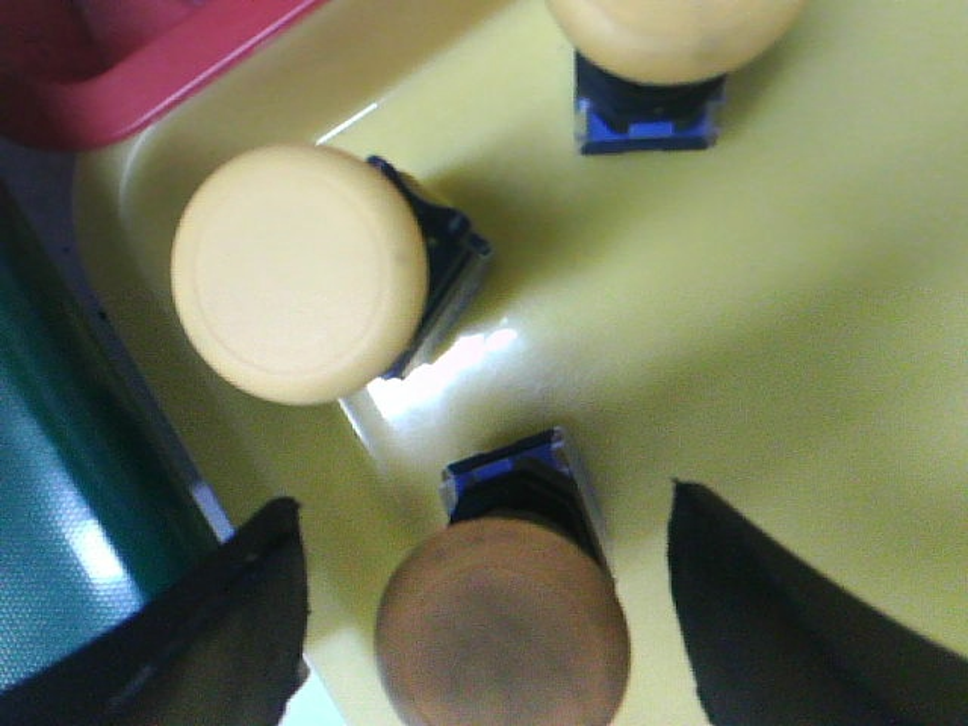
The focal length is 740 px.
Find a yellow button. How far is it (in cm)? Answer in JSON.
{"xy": [300, 256], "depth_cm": 11.0}
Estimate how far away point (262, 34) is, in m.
0.15
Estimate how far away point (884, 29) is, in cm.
16.6
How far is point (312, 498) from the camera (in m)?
0.17
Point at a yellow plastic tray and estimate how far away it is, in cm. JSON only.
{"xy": [737, 316], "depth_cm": 17.5}
